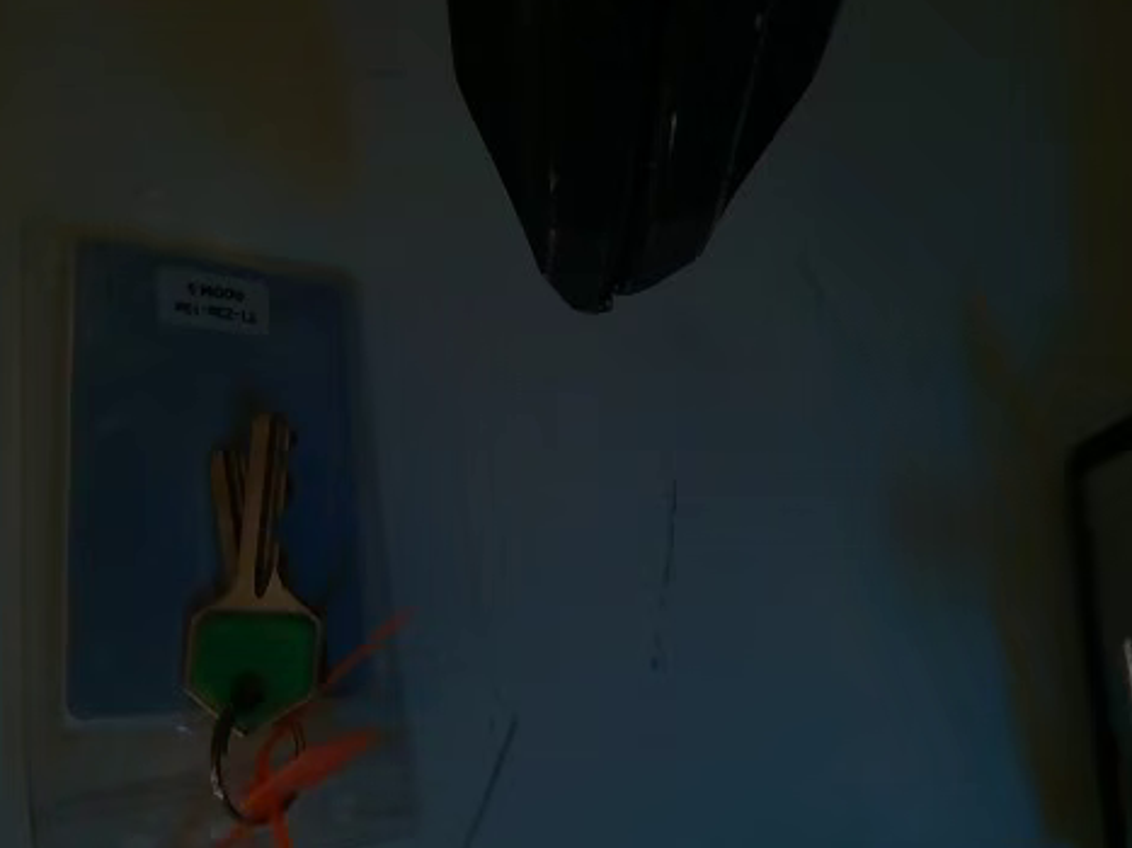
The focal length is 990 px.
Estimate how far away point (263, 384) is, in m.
0.179
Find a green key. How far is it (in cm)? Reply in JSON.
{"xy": [255, 643], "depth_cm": 16.0}
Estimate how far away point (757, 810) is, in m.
0.199
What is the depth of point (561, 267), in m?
0.093
